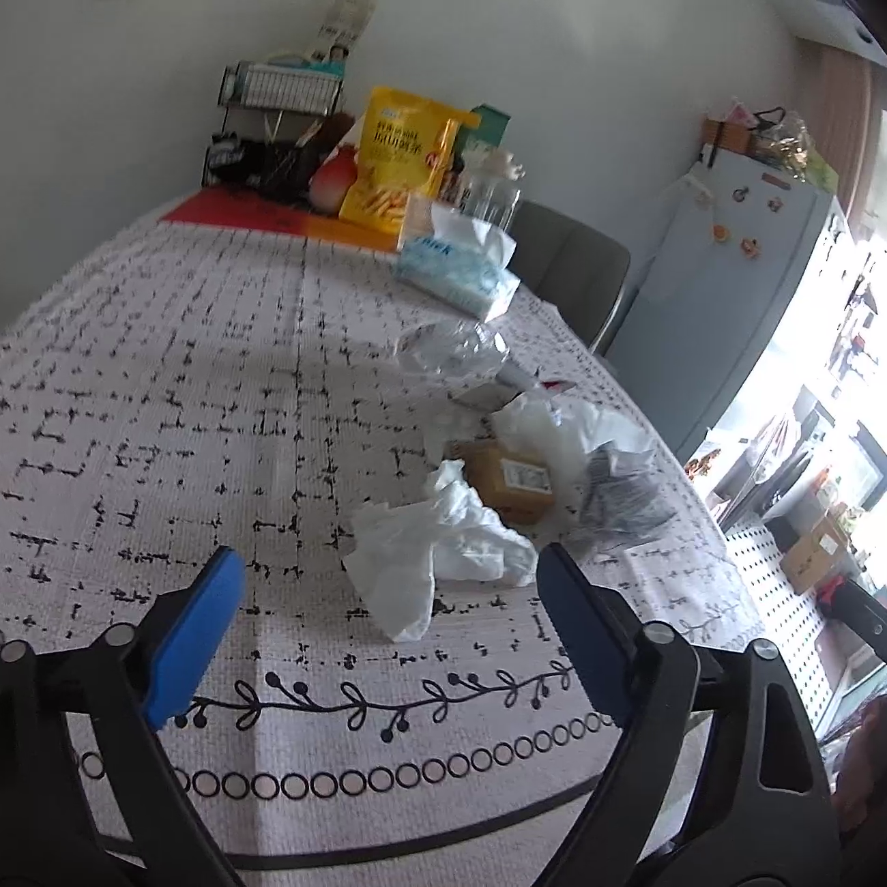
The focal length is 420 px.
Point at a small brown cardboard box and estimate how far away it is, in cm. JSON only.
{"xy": [511, 484], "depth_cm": 22.7}
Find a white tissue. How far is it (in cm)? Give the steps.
Pixel: (439, 537)
Edges: (358, 592), (497, 516)
Span in the image = √((497 - 358)² + (592 - 516)²) = 158 px
Physical span ≈ 7.1 cm
Depth = focal length · physical span / span in the image = 420 · 7.1 / 158 = 18.9 cm
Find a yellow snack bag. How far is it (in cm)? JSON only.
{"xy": [405, 149], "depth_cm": 64.1}
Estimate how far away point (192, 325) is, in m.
0.307
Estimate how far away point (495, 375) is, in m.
0.281
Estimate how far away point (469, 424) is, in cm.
31.2
